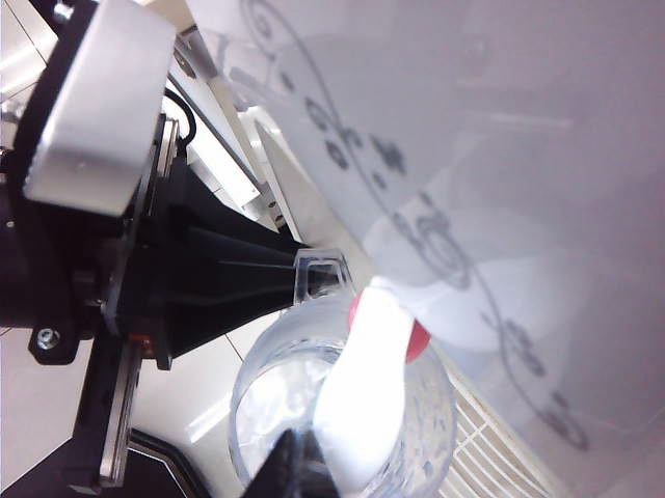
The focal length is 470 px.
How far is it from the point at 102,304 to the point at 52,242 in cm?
2.7

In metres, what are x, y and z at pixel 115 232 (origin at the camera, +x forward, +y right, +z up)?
(0.167, -0.078, 0.005)

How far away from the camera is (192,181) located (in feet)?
0.645

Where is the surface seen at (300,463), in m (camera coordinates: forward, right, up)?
(0.084, -0.007, -0.038)

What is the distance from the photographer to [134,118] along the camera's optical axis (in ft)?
0.389

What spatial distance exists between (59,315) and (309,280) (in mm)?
98

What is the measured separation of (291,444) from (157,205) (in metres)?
0.124

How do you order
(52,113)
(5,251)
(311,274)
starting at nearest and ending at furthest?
1. (52,113)
2. (5,251)
3. (311,274)

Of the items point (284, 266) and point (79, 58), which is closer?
point (79, 58)

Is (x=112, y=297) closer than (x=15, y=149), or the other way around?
(x=15, y=149)

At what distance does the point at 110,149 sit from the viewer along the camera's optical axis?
11.6cm

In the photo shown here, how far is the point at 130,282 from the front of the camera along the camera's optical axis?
17.0cm

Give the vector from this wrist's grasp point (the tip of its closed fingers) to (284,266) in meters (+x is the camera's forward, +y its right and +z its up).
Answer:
(0.112, -0.015, 0.029)

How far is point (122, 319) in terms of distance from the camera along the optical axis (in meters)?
0.172

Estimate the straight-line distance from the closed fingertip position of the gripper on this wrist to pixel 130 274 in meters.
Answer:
0.104

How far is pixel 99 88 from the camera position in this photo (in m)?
0.113

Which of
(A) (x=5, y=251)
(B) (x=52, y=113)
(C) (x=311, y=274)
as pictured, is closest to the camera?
(B) (x=52, y=113)

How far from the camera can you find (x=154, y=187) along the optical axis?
186 millimetres

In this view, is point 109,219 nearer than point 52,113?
No

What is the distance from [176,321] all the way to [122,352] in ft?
0.076

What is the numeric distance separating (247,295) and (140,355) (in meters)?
0.049

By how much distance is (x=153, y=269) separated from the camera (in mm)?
175

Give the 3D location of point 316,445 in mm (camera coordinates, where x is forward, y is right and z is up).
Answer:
(90, -4, -38)

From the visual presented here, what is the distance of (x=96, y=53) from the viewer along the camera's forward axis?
11.4cm

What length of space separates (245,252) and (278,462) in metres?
0.121
